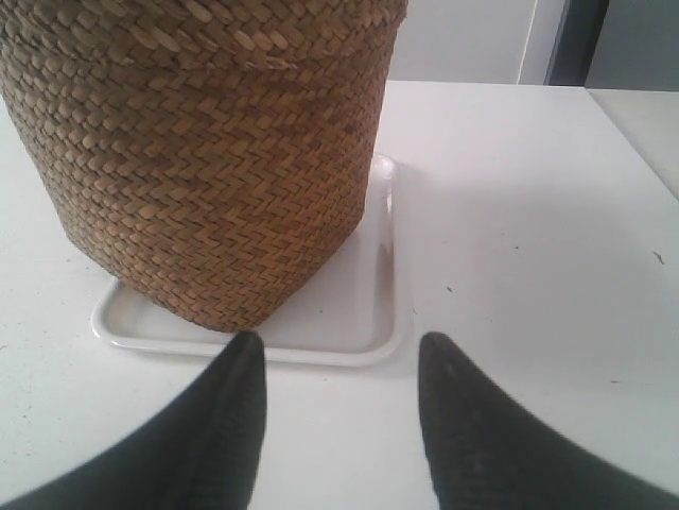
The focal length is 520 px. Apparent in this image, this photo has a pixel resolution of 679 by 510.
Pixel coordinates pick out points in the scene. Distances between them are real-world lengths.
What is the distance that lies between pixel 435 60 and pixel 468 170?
0.67m

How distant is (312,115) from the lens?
24.0cm

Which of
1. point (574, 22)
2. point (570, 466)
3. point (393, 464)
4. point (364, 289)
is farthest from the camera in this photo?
point (574, 22)

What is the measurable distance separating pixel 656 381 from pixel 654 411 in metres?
0.02

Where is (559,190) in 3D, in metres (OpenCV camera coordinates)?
(0.206, -0.039, 0.488)

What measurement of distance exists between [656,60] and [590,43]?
12.2cm

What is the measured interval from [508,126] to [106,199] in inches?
18.96

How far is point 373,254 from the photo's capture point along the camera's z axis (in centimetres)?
40.7

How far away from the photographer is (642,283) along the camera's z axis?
38.3 centimetres

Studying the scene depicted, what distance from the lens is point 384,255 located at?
0.41 metres

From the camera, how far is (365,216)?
1.481 feet

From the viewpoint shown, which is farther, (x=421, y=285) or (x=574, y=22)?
(x=574, y=22)

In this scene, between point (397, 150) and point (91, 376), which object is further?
point (397, 150)

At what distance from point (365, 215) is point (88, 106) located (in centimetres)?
27.7

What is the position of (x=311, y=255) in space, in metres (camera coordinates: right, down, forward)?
(-0.016, 0.014, 0.312)

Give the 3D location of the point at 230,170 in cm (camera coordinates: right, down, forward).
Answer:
(-4.8, -2.8, 23.4)

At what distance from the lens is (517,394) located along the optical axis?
11.88 inches

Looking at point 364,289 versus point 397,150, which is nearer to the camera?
point 364,289

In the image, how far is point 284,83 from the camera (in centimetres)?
21.7

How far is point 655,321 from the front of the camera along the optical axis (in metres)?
0.35

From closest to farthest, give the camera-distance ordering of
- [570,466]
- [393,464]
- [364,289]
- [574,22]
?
[570,466] → [393,464] → [364,289] → [574,22]

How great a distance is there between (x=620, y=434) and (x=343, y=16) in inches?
10.03

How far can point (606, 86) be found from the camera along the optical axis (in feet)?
3.38
